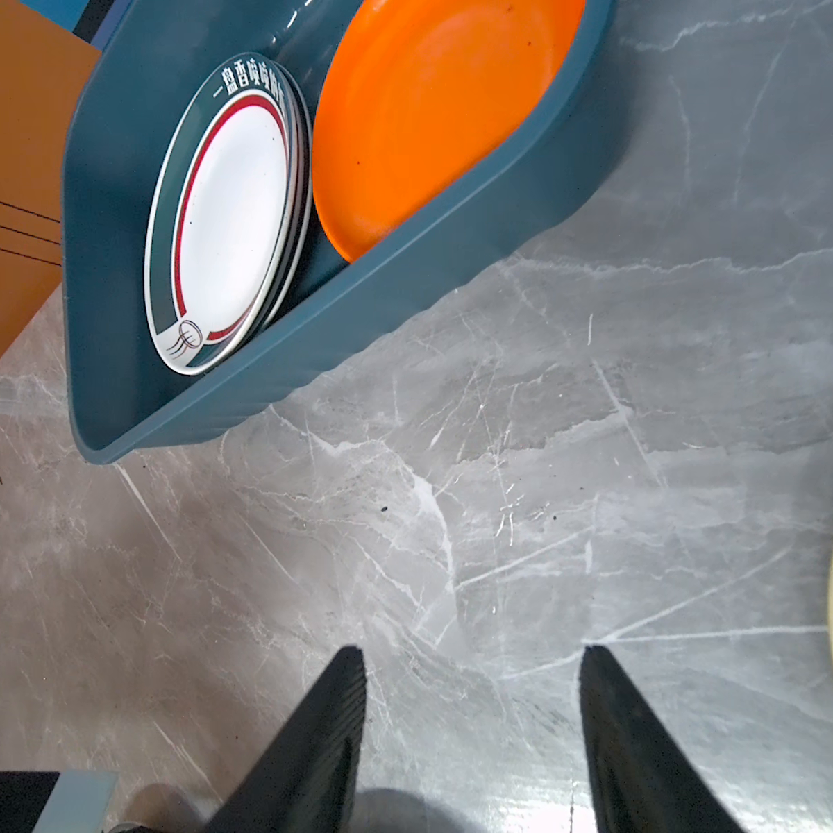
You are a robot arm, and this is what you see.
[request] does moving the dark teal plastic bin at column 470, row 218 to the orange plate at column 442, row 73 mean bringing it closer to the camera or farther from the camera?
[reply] farther
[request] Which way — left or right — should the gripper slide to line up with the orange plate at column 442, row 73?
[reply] left
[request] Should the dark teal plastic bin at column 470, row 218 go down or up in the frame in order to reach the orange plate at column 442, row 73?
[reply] up
